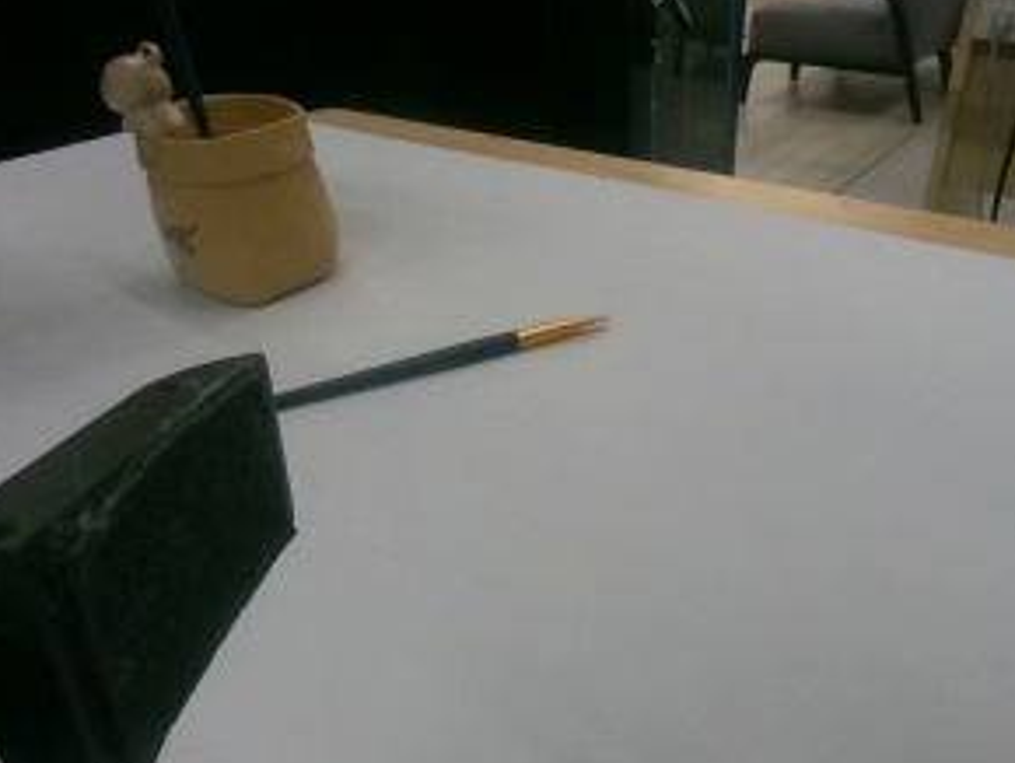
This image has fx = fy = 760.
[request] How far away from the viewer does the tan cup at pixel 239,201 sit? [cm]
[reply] 32.4
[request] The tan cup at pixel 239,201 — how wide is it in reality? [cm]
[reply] 7.3
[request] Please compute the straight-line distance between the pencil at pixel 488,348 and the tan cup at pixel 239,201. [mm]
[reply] 128
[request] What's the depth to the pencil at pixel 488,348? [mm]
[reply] 305
